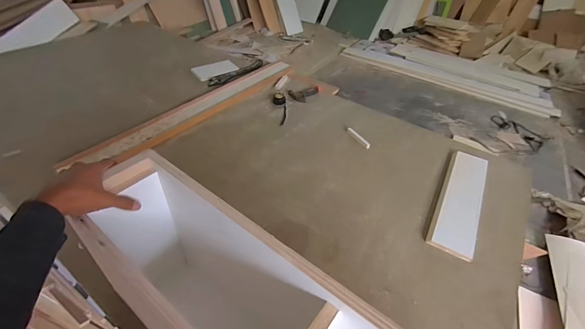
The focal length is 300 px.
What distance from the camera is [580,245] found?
5.478 ft

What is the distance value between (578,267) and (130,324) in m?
2.130

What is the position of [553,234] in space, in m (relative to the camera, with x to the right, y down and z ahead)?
(1.620, 0.431, 1.837)

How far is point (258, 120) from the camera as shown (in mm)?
1227

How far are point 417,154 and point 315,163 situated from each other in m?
0.396

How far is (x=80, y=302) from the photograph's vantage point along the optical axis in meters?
1.331

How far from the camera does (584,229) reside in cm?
185.3

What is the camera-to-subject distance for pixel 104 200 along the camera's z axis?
46.9 centimetres

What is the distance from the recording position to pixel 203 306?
0.656m

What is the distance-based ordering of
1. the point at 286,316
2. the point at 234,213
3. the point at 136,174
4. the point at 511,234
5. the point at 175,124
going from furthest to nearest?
the point at 175,124 → the point at 511,234 → the point at 286,316 → the point at 136,174 → the point at 234,213

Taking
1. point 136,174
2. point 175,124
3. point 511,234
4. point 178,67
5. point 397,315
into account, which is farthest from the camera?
point 178,67

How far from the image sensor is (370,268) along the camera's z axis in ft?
2.532

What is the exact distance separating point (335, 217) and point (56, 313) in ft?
4.169

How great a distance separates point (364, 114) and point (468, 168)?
454 mm

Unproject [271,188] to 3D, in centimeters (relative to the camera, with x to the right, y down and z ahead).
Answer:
(-6.9, 7.7, 95.6)

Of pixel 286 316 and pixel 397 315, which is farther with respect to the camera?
pixel 397 315

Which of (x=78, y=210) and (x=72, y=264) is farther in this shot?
(x=72, y=264)

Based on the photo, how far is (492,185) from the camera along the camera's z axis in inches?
40.30

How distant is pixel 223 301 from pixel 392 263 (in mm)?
438

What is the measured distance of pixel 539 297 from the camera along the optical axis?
1.528 meters

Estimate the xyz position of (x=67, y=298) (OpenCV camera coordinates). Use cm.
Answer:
(-99.3, 58.8, 130.4)

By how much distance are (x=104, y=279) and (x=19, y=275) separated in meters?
0.387
